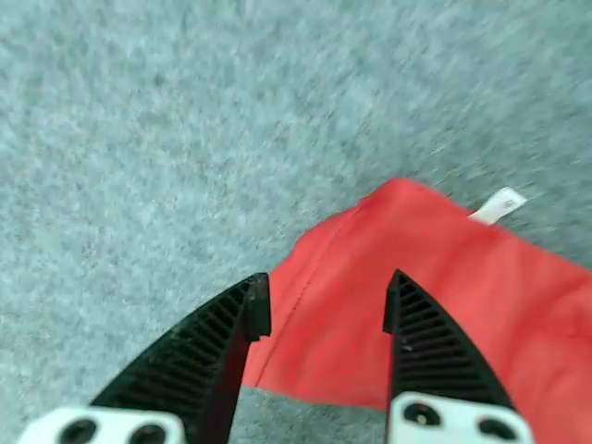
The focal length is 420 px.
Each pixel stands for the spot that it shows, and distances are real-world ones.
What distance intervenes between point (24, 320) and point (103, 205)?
7.8 cm

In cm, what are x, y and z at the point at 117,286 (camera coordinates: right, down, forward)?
(-7.8, 3.2, 19.5)

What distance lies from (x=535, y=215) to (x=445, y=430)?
5.46 inches

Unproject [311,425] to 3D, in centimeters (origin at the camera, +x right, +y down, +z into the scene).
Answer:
(1.4, 11.5, 23.5)

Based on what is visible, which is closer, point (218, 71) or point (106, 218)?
point (218, 71)

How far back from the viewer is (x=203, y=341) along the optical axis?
0.324ft

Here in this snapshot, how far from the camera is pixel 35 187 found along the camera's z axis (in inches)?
6.78

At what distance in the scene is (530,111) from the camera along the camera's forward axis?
159 mm

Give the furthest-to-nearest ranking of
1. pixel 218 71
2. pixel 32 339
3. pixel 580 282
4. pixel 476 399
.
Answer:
1. pixel 32 339
2. pixel 580 282
3. pixel 218 71
4. pixel 476 399

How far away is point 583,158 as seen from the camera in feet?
0.55

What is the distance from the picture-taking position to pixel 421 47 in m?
0.15

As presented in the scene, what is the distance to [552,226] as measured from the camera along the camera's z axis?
0.18 metres

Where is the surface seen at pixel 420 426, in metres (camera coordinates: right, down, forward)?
(0.023, 0.036, 0.072)

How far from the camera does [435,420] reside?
2.91 inches

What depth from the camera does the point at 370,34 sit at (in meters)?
0.15

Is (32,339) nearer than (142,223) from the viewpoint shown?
No

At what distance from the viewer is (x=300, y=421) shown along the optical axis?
0.766ft

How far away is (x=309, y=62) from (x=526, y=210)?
0.360ft

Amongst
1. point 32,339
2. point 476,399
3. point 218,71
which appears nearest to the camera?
point 476,399

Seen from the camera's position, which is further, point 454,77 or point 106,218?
point 106,218

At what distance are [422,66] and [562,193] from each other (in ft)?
0.27

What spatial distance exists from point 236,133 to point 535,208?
0.13 metres

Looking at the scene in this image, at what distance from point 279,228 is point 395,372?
100mm
